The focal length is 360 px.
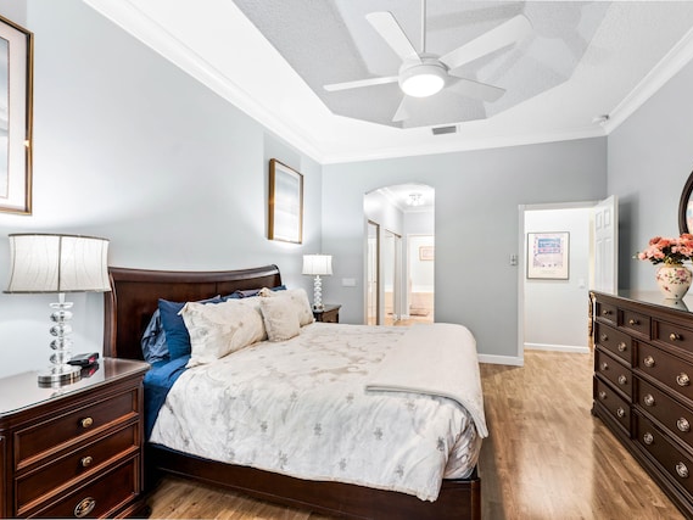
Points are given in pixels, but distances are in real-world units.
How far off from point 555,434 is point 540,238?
11.7ft

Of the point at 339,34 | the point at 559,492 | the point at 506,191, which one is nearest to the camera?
the point at 559,492

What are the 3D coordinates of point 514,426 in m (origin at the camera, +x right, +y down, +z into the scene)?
(1.33, 1.32, 2.81)

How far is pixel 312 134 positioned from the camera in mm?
4400

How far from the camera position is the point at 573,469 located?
2.23 m

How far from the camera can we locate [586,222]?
5298mm

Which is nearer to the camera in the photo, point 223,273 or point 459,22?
point 459,22

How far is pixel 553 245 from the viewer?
5.43m

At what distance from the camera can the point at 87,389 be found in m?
1.49

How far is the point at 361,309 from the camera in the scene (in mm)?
5171

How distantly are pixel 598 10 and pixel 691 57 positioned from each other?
105 centimetres

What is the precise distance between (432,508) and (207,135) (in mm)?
3000

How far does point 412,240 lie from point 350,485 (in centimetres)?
771

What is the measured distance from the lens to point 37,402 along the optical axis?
1318 millimetres

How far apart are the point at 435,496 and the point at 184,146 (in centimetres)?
277

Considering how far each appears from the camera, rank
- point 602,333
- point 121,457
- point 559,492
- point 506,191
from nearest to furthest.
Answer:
1. point 121,457
2. point 559,492
3. point 602,333
4. point 506,191

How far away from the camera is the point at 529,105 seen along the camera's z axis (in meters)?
3.57

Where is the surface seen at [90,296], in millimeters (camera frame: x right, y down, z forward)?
(-1487, 211, 2072)

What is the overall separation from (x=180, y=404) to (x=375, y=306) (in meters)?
5.05

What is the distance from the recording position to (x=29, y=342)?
5.81ft

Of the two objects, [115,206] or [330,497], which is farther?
[115,206]

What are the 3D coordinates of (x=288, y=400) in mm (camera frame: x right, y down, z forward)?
(-290, 694, 1763)
